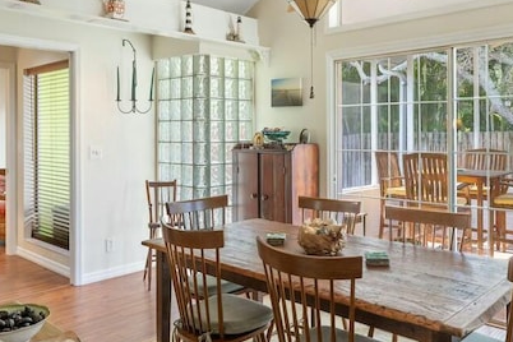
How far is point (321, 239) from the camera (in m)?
2.344
